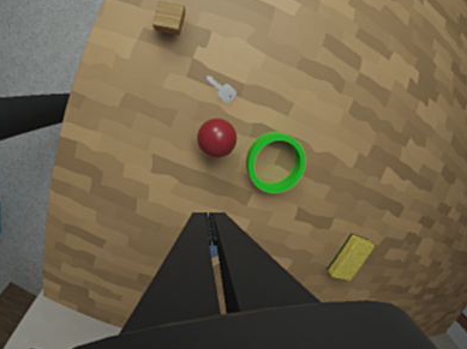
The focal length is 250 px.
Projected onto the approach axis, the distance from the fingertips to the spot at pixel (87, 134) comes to 251 millimetres.
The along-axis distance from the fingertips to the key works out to 242 millimetres.
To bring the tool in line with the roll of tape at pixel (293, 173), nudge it right.
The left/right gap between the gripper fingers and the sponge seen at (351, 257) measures 307 millimetres right.
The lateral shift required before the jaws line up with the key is 39 millimetres right.
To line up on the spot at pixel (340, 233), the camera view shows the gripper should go down.
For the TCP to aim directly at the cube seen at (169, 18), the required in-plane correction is 38 millimetres left and 180 millimetres up.
